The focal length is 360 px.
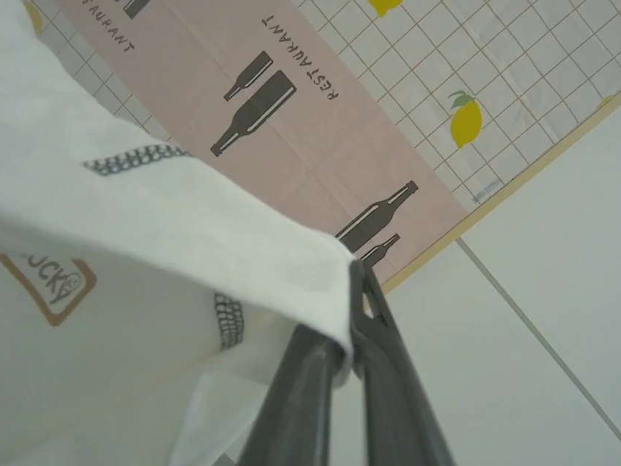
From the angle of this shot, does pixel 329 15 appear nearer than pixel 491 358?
Yes

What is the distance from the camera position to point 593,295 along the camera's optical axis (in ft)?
2.147

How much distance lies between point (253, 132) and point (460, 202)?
36.7 centimetres

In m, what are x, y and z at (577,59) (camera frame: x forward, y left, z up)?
(0.545, -0.426, 0.277)

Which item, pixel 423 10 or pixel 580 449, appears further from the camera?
pixel 580 449

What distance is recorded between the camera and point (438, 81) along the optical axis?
570 millimetres

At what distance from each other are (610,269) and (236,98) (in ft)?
2.448

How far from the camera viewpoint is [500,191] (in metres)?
0.592

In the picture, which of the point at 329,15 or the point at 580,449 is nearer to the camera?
the point at 329,15

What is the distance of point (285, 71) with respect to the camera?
589mm

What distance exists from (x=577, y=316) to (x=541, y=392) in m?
0.169

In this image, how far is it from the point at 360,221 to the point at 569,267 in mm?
413

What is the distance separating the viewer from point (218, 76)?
23.67 inches

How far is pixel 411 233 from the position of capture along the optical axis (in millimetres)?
613

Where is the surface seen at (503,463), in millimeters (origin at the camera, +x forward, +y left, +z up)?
(625, -350, -419)

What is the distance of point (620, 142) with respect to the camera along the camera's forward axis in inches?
24.15

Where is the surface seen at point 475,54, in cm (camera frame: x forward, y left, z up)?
(55.7, -26.2, 28.4)

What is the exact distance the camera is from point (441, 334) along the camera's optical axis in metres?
0.674

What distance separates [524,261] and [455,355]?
223mm

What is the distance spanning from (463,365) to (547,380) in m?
0.207

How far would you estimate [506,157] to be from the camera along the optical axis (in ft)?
1.923
